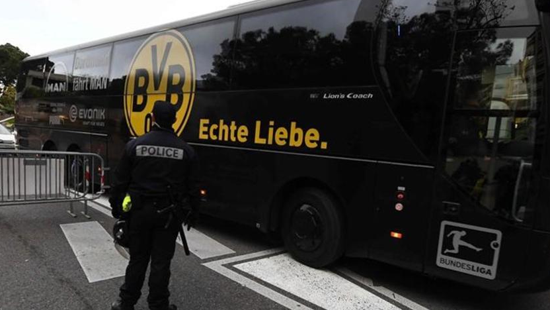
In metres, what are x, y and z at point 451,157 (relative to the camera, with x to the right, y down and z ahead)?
(1.70, 0.03, 3.34)

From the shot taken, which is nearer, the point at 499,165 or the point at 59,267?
the point at 499,165

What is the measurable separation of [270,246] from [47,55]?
9.34 meters

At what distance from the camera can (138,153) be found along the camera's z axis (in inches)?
122

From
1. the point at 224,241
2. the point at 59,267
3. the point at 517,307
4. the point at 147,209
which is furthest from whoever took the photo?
the point at 224,241

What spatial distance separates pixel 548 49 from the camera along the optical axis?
2.91 metres

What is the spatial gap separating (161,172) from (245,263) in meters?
2.00

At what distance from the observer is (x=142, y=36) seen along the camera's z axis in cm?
721

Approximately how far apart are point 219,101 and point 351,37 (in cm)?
228

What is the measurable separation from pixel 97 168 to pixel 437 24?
6.87 meters

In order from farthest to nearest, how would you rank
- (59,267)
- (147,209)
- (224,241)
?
(224,241) → (59,267) → (147,209)

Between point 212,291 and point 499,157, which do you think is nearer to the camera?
point 499,157

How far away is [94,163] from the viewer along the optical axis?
708cm

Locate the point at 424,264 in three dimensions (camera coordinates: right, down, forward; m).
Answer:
(1.50, 1.09, 3.54)

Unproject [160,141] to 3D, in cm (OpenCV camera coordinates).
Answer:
(-94, -12, 313)

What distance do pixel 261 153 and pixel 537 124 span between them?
3183mm

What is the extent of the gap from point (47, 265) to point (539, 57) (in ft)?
18.0

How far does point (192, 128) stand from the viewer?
5940 millimetres

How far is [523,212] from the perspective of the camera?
119 inches

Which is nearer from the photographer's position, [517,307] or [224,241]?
[517,307]

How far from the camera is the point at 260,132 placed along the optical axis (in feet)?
16.3

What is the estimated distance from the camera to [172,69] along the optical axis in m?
6.40

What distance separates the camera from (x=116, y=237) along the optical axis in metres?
3.30
